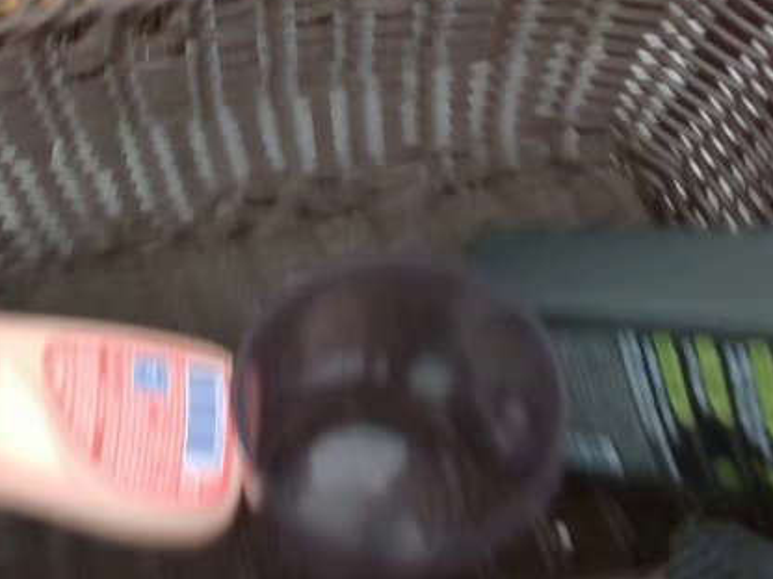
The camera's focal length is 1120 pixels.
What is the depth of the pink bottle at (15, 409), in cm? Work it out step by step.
Real size ≈ 4.8 cm
Edge pixels: (4, 509), (26, 316)
Size in the image = √((26 − 4)² + (509 − 316)²) = 194 px
Depth = focal length × real size ÷ size in the image = 1120 × 4.8 ÷ 194 = 27.7 cm
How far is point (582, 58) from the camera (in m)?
0.331
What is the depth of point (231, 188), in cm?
34.8
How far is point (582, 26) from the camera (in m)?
0.322
